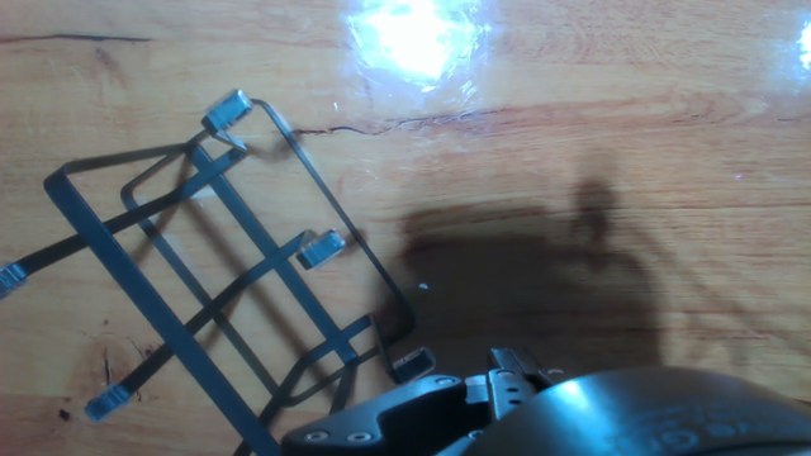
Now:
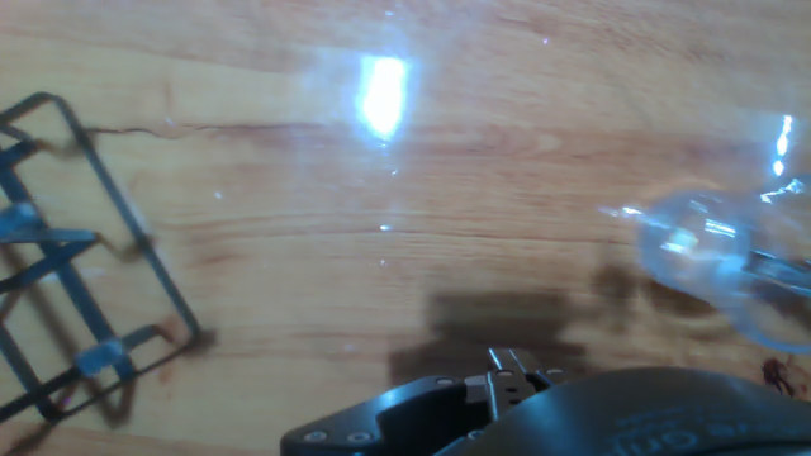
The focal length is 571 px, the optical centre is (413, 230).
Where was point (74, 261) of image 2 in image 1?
[291, 259]
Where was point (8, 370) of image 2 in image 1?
[236, 365]
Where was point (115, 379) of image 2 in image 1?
[340, 366]
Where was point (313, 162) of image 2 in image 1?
[515, 146]
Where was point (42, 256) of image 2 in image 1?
[261, 257]
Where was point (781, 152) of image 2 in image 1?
out of view
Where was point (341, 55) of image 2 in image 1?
[538, 32]
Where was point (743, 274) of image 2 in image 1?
out of view
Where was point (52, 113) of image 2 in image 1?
[259, 118]
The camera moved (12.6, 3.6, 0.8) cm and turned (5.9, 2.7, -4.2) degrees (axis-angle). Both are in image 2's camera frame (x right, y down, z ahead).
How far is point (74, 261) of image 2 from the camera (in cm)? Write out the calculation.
In image 1: (291, 259)
Lens distortion: small
With the camera's turn undone = (291, 259) rotated by (-5.9, -2.7, 4.2) degrees = (257, 309)
Shift in x = 257 - 74 = 183 px
Pixels from centre = 257 - 413 = -156 px
Depth = (focal length * move right - pixels from centre * move ahead) / shift = (571 * 12.6 - (-156) * 0.8) / 183 = (7194.6 - (-124.8)) / 183 = 7319.4 / 183 = 40.0 cm
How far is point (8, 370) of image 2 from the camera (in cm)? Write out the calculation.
In image 1: (236, 365)
Lens distortion: small
With the camera's turn undone = (236, 365) rotated by (-5.9, -2.7, 4.2) degrees = (188, 416)
Shift in x = 188 - 8 = 180 px
Pixels from centre = 188 - 413 = -225 px
Depth = (focal length * move right - pixels from centre * move ahead) / shift = (571 * 12.6 - (-225) * 0.8) / 180 = (7194.6 - (-180)) / 180 = 7374.6 / 180 = 41.0 cm
